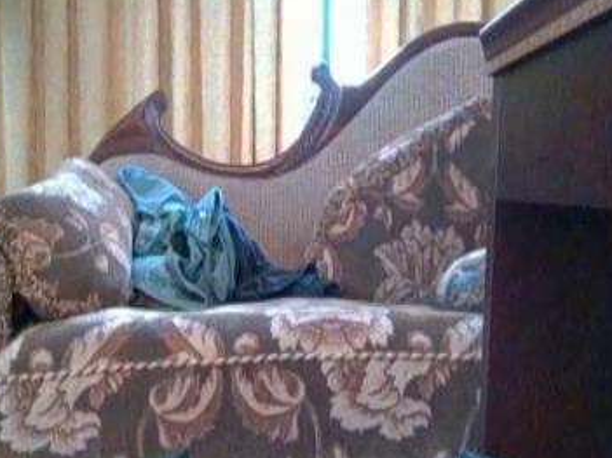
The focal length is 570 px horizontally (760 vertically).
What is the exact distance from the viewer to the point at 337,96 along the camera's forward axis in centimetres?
203.3

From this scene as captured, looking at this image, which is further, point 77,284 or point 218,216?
point 218,216

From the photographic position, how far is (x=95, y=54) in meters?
2.484

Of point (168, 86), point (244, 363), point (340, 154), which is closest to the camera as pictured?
point (244, 363)

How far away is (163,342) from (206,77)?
1566mm

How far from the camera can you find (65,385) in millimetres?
1012

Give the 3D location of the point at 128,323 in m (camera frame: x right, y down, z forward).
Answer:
(-0.346, 0.137, 1.085)

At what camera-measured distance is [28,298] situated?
111.4cm

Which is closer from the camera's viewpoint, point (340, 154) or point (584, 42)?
point (584, 42)

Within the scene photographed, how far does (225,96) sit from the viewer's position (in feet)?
8.044

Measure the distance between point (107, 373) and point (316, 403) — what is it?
1.263 feet

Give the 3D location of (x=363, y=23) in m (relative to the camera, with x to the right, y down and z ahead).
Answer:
(0.248, -0.671, 2.548)

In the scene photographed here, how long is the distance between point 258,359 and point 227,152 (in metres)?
1.502

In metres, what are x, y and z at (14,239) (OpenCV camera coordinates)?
(-0.592, 0.016, 1.134)

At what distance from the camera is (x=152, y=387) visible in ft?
3.338

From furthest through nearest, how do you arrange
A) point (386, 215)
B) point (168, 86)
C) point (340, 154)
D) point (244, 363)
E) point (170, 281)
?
point (168, 86) > point (340, 154) > point (386, 215) > point (170, 281) > point (244, 363)

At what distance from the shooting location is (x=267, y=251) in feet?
6.143

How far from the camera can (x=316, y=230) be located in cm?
170.1

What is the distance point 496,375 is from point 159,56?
2064 mm

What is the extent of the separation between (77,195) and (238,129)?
1.193 meters

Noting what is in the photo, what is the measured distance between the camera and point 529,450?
2.317 ft

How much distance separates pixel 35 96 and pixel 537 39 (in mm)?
2361

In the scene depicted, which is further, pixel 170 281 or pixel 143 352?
pixel 170 281
